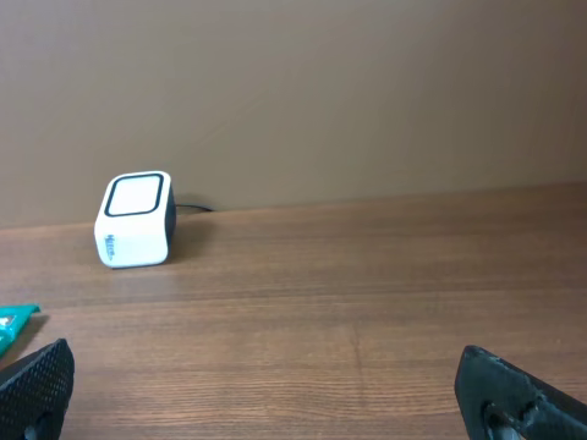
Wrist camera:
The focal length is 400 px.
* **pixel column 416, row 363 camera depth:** 0.33 metres
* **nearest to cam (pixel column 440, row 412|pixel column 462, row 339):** Pixel column 440, row 412
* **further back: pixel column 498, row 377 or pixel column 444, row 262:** Pixel column 444, row 262
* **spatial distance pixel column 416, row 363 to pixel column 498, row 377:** 0.27 metres
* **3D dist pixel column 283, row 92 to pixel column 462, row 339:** 0.39 metres
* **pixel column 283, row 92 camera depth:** 0.56 metres
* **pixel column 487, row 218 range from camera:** 0.56 metres
